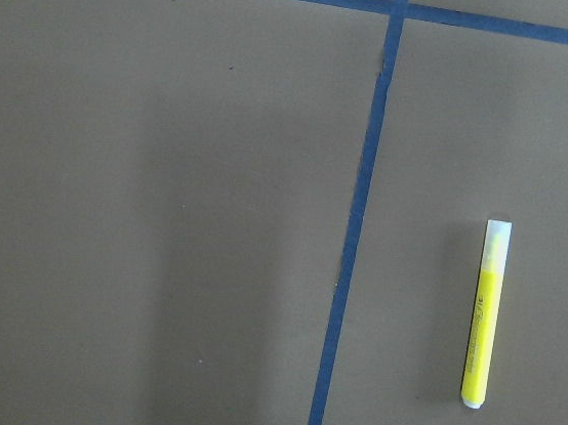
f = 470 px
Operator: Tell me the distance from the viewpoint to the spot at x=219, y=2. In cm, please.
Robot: 34.0 centimetres
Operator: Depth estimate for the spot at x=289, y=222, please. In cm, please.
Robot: 34.6 centimetres
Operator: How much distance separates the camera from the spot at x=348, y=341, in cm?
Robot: 34.8 centimetres
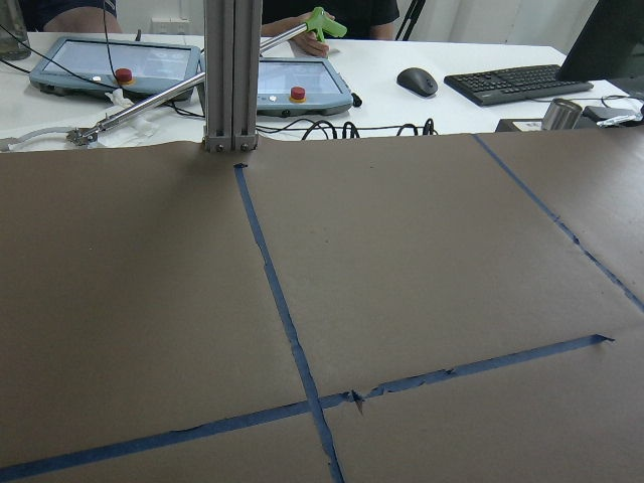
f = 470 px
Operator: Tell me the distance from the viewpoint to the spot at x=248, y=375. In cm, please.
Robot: 39.1 centimetres
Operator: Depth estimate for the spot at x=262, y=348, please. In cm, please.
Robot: 41.3 centimetres
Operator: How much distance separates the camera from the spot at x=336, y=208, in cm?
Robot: 57.6 centimetres
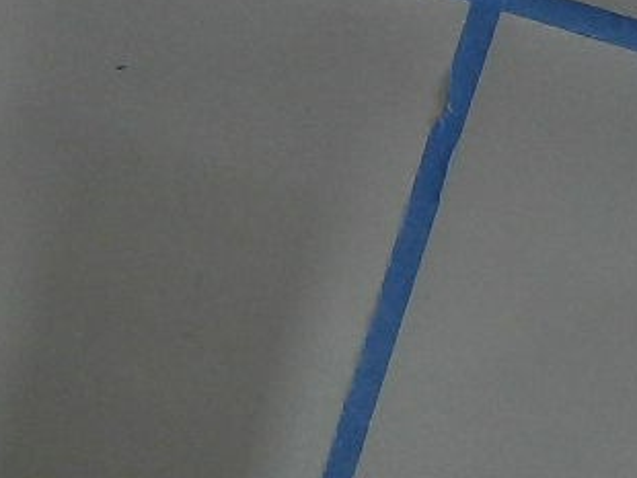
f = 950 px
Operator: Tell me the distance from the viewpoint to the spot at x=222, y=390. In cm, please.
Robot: 32.6 centimetres
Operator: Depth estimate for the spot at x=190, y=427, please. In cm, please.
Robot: 32.9 centimetres
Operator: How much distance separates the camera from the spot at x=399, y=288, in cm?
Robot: 31.7 centimetres
